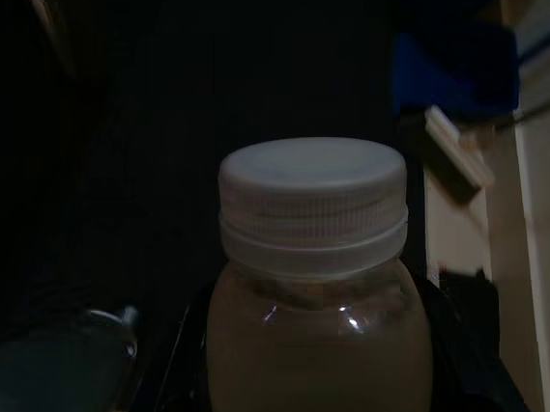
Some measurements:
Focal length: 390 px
I need to know which of point (x=170, y=146) and point (x=348, y=400) is farther from the camera. Answer: That would be point (x=170, y=146).
Depth of point (x=133, y=100) from the viewer, in cm? Answer: I'd say 35.9 cm.
Which would the camera see as farther away: point (x=254, y=229) or point (x=113, y=100)? Answer: Point (x=113, y=100) is further.
